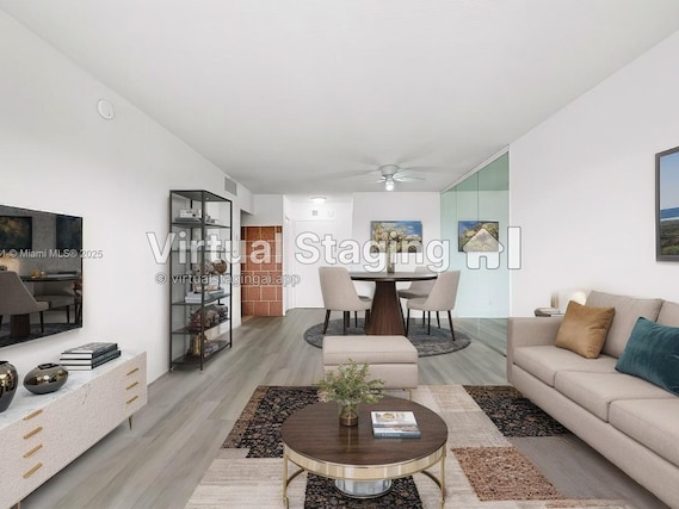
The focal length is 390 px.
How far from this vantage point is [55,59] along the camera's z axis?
97.9 inches

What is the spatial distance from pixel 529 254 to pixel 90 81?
4.34m

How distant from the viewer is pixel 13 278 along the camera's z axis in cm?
211

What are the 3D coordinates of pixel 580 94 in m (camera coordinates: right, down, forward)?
(2.01, -1.34, 3.24)

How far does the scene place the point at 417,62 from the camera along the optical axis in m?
2.65

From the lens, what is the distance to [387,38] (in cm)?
236

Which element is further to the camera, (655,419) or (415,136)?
(415,136)

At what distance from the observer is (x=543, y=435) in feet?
8.59

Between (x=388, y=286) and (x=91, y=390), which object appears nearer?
(x=91, y=390)

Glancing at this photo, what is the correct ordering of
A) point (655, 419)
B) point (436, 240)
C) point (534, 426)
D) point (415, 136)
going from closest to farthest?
1. point (655, 419)
2. point (534, 426)
3. point (415, 136)
4. point (436, 240)

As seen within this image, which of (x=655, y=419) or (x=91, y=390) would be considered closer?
(x=655, y=419)

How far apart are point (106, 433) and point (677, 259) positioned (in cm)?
369

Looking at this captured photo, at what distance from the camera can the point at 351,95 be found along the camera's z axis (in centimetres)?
318

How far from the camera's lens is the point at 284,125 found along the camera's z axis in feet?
12.7

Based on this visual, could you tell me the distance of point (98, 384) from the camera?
7.58 ft

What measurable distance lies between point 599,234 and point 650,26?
4.80 ft

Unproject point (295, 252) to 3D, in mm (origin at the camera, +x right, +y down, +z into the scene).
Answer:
(-1031, -58, 9008)

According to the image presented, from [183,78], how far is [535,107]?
299 cm

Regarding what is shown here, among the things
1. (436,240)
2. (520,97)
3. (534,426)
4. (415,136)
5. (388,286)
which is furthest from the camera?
(436,240)

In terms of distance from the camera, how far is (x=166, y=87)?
119 inches

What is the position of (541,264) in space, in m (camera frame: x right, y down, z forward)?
(2.08, 0.10, 4.00)

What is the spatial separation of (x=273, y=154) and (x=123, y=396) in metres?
3.31

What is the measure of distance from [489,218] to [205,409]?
4.21 m
